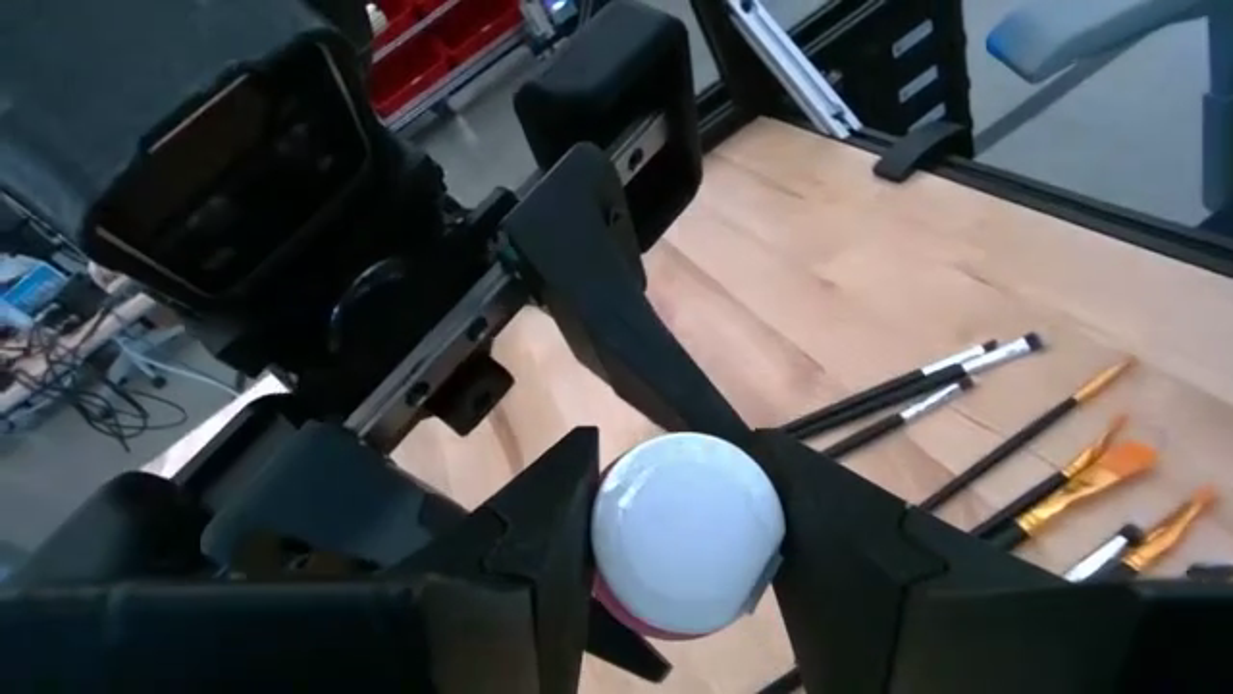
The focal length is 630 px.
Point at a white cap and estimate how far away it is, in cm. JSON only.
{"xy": [686, 519], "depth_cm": 8.5}
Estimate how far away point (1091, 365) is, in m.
0.28
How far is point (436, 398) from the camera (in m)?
0.16
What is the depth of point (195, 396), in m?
2.90
